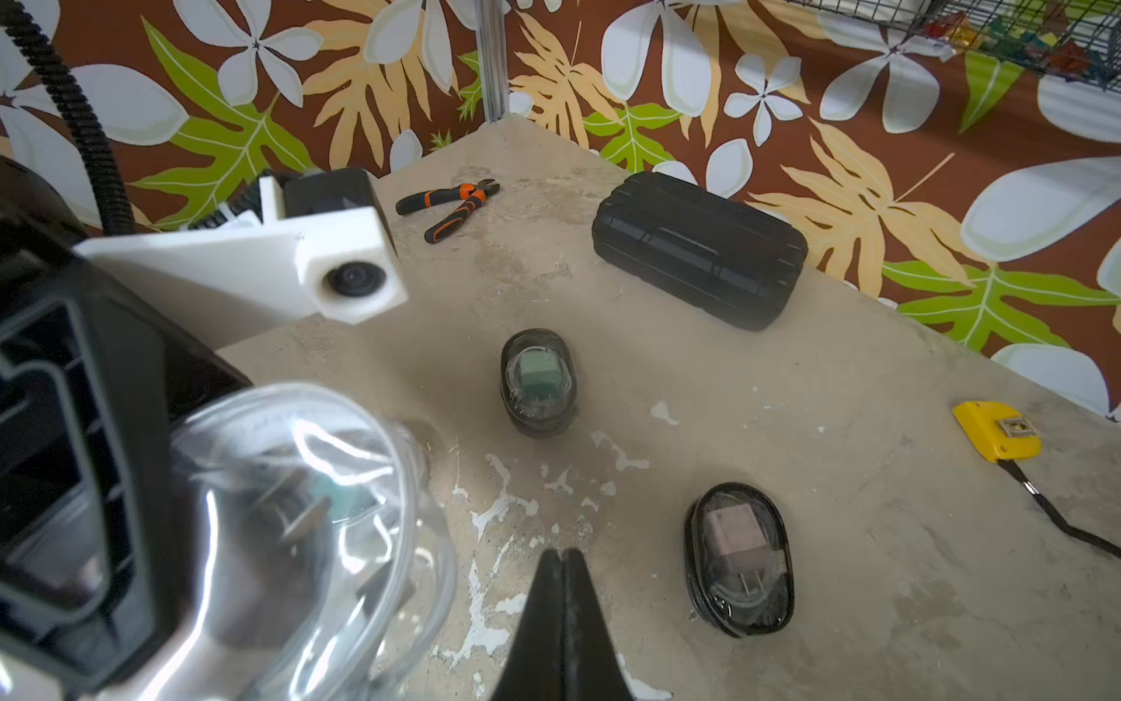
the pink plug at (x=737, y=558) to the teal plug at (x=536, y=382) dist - 22.0 cm.
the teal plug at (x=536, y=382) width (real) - 4.5 cm.
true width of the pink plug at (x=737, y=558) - 4.7 cm.
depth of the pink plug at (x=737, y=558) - 31.0 cm.
